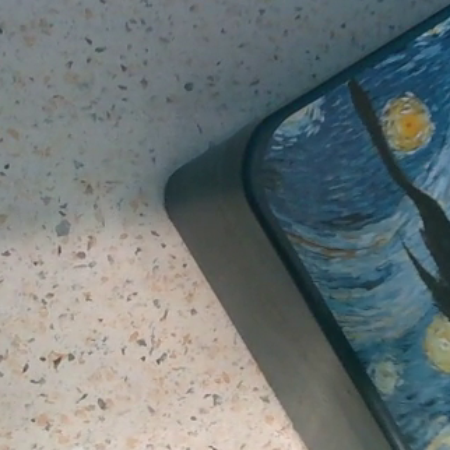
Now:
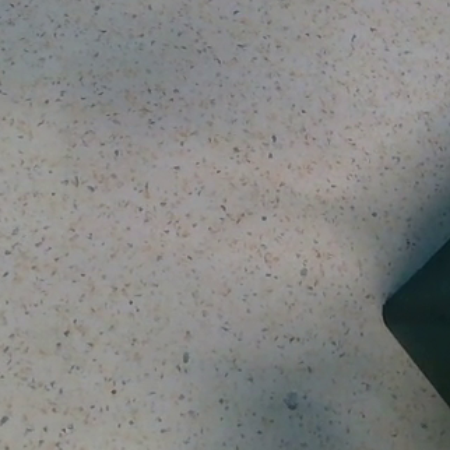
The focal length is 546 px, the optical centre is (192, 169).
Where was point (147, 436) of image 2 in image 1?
out of view
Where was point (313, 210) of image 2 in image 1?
[65, 105]
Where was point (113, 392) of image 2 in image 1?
out of view
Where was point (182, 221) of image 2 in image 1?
out of view
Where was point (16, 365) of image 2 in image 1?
out of view
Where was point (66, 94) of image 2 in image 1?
out of view
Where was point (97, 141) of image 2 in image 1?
out of view
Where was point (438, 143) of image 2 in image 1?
out of view
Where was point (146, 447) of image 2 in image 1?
out of view
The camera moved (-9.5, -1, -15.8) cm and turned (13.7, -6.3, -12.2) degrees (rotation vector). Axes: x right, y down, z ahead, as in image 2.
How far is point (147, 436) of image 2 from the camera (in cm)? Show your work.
Match in image 1: out of view, so can't triangulate
Depth ≈ 27.5 cm
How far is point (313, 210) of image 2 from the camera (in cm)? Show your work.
Match in image 1: (65, 105)
Lens distortion: small
Corrected for the turn = (65, 105) rotated by (-13.7, 6.3, 12.2) degrees = (129, 217)
Shift in x = 129 - 313 = -184 px
Pixels from centre = 129 - 192 = -63 px
Depth = (focal length * move right - pixels from centre * move ahead) / shift = (546 * (-9.5) - (-63) * (-15.8)) / (-184) = (-5187 - 995.4) / (-184) = -6182.4 / (-184) = 33.6 cm
